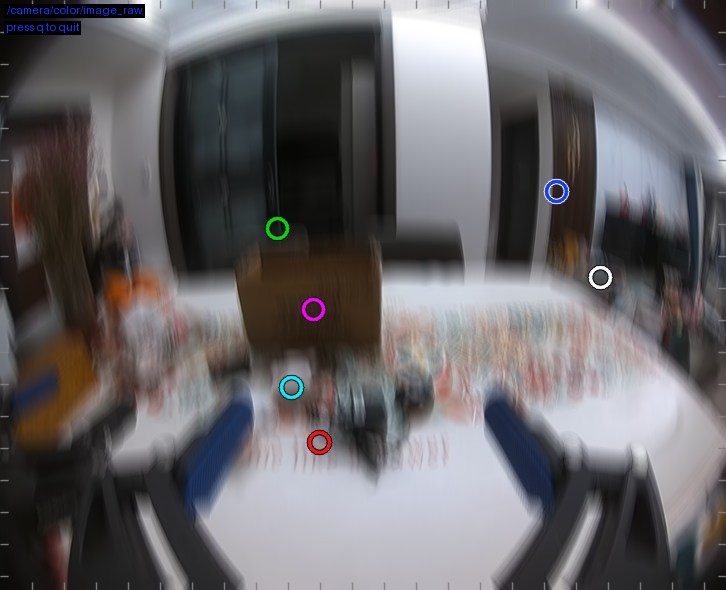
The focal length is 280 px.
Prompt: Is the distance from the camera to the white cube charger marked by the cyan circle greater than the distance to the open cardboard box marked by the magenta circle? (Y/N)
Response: N

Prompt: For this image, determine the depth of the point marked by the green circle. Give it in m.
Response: 1.650

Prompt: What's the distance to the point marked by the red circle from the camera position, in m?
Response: 0.303

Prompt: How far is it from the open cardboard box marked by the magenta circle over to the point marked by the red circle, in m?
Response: 0.204

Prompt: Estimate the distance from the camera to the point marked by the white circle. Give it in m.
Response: 2.086

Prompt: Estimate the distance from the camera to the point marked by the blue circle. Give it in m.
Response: 2.119

